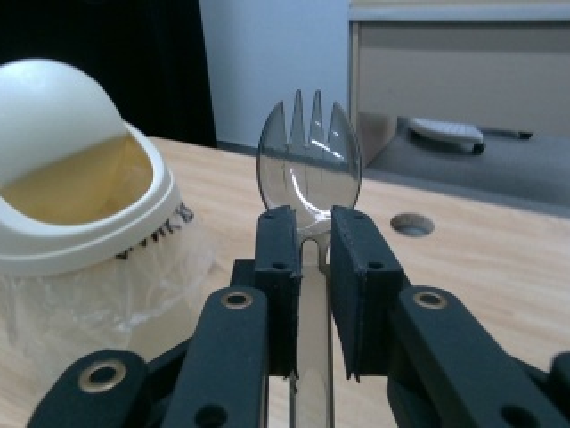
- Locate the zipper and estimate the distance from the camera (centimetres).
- No zipper in view, so I can't say.
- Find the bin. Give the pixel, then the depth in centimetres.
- (63, 195), 26.2 cm
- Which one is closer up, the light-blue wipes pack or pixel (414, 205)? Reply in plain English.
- I can't find the light-blue wipes pack in this picture.
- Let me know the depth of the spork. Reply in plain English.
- The distance between the lens and the spork is 16.3 cm.
